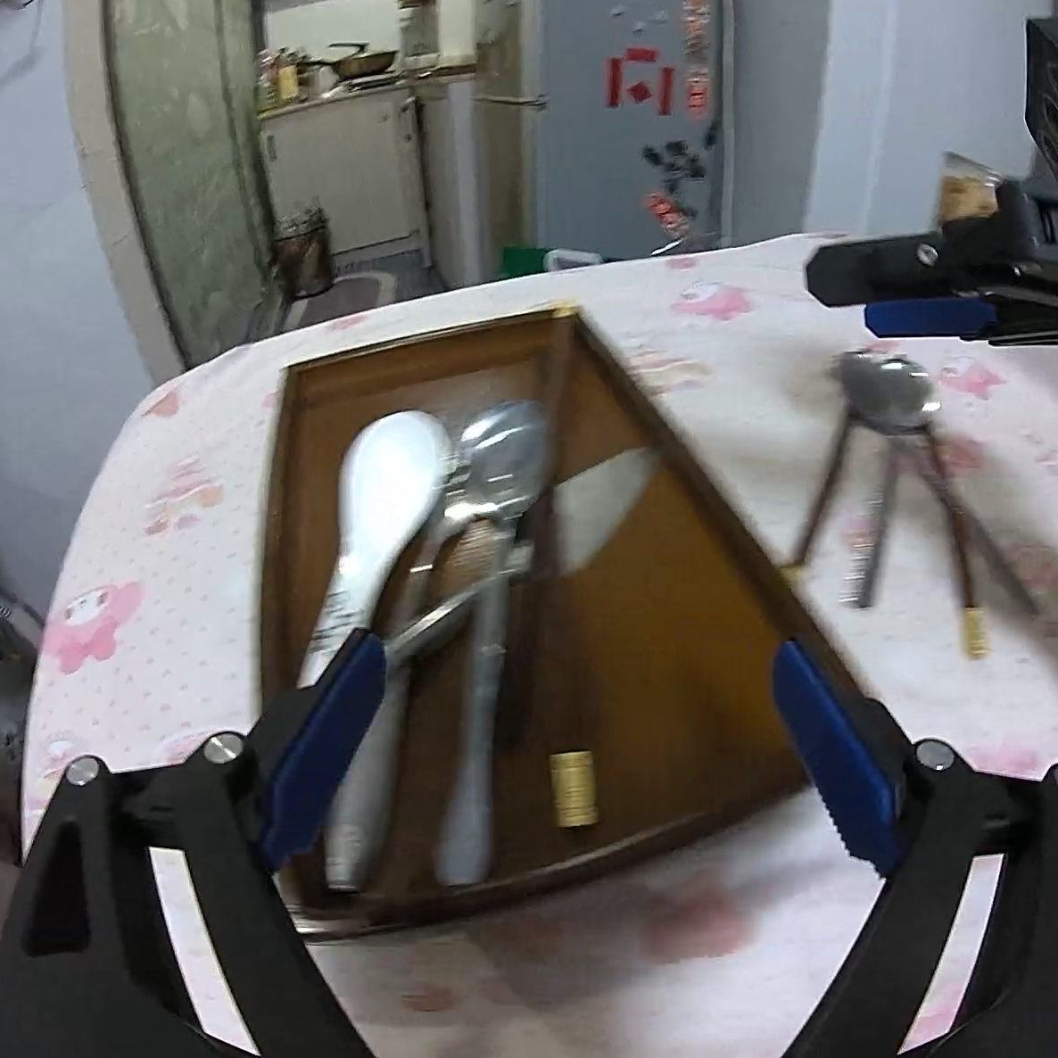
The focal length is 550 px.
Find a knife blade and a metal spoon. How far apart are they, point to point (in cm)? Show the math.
Knife blade: pixel (603, 506), depth ≈ 22.3 cm
Metal spoon: pixel (496, 506), depth ≈ 21.2 cm
Offset in the image plane ≈ 4.2 cm
Depth offset = 22.3 − 21.2 = 1.1 cm
Distance = √(offset in the image plane² + depth offset²) = √(4.2² + 1.1²) = 4.3 cm
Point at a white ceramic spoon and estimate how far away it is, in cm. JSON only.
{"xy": [380, 515], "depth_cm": 20.2}
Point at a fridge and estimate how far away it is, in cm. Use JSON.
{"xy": [607, 78], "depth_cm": 76.3}
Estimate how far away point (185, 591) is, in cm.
19.7
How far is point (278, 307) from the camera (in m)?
1.64
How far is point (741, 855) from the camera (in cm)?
13.1
